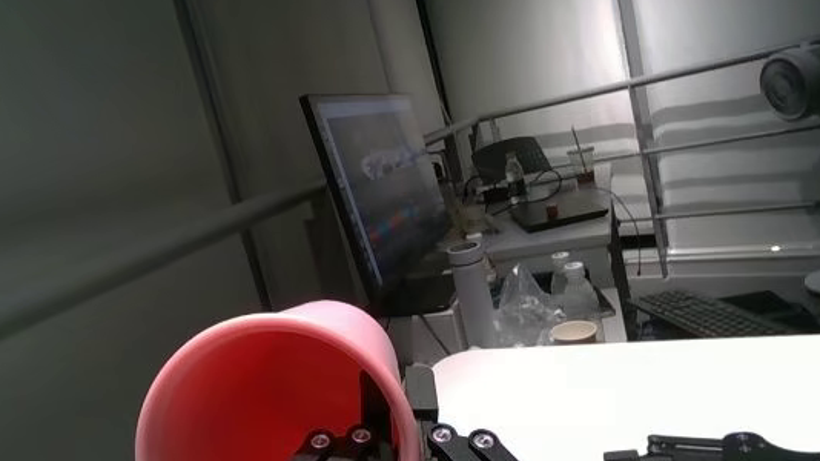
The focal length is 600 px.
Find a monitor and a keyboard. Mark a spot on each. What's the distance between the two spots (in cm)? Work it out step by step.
Monitor: at (378, 200), depth: about 112.8 cm
Keyboard: at (693, 306), depth: about 118.8 cm
Difference across the image: about 66.1 cm
Depth difference = 118.8 - 112.8 = 6.0 cm
Straight-line distance = sqrt(difference across the image^2 + depth difference^2) = sqrt(66.1^2 + 6.0^2) = 66.4 cm
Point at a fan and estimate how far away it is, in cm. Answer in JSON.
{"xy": [806, 86], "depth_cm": 214.5}
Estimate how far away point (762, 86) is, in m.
2.37
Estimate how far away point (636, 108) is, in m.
2.85
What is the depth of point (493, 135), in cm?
325.4
